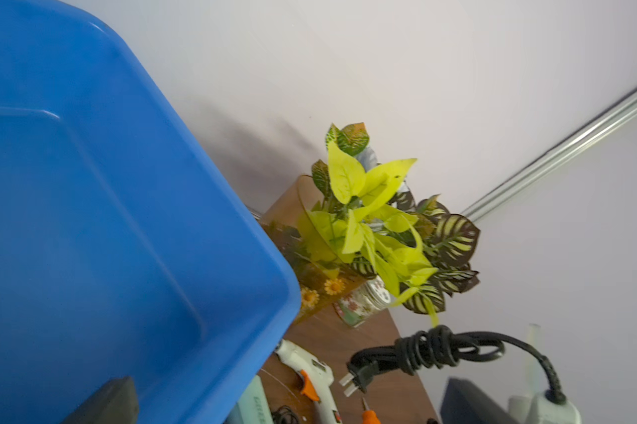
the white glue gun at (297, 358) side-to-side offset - 0.020 metres right
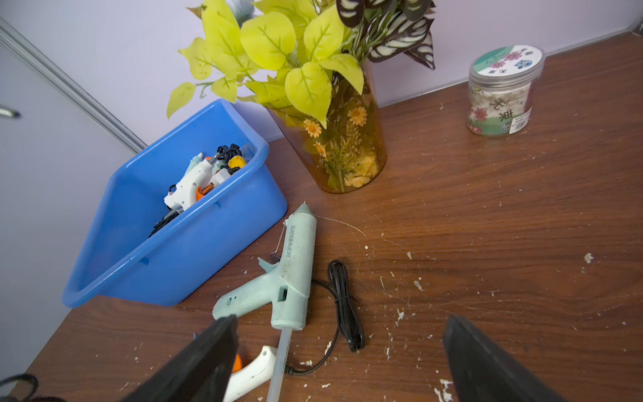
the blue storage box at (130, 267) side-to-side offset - 0.270 metres left
